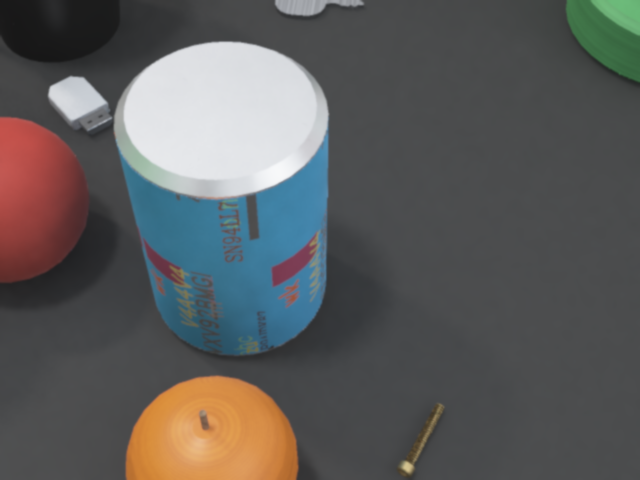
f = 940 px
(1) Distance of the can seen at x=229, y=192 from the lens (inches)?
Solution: 12.0
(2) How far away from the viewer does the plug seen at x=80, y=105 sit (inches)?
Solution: 18.4
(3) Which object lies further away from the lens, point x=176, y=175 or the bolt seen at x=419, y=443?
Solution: bolt seen at x=419, y=443
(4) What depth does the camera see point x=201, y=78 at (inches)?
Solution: 13.1
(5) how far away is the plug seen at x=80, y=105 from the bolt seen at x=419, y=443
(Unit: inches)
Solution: 9.3
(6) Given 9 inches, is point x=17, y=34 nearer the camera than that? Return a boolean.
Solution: false
